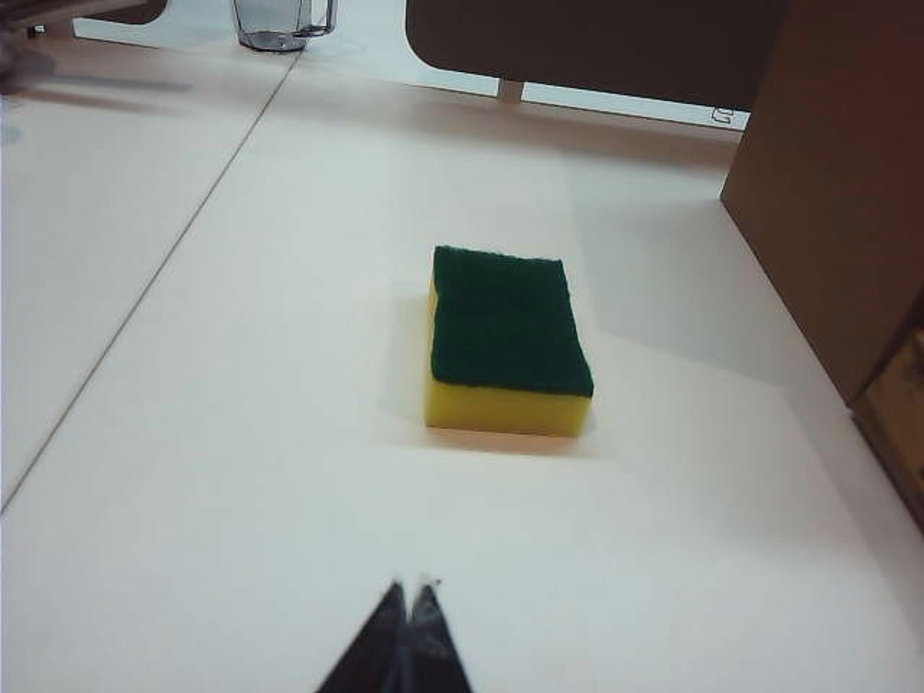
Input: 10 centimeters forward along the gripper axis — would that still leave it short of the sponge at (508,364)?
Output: Yep.
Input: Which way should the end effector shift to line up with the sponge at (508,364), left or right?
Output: right
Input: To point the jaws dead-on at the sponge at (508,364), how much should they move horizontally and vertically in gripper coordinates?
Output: Right by 2.2 centimeters, then down by 6.2 centimeters.
